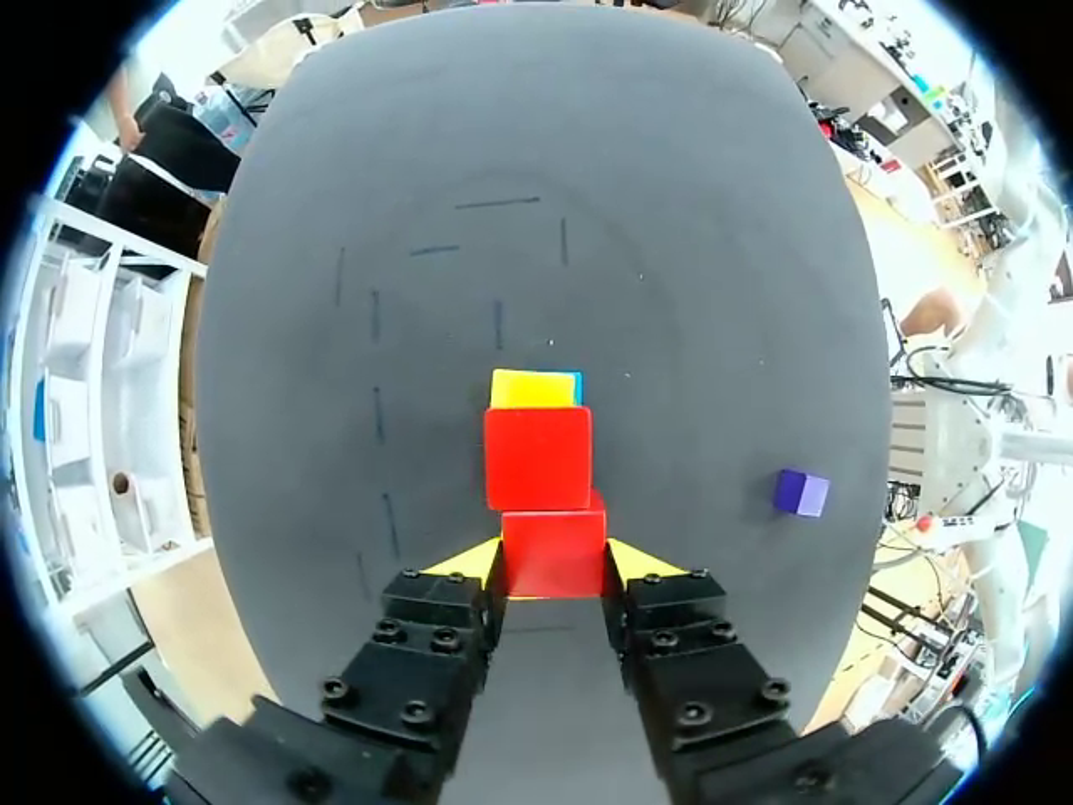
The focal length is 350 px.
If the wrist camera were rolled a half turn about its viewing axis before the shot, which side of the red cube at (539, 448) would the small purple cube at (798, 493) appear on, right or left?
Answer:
Left
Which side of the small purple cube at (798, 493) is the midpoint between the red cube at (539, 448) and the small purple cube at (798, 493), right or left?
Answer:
Left
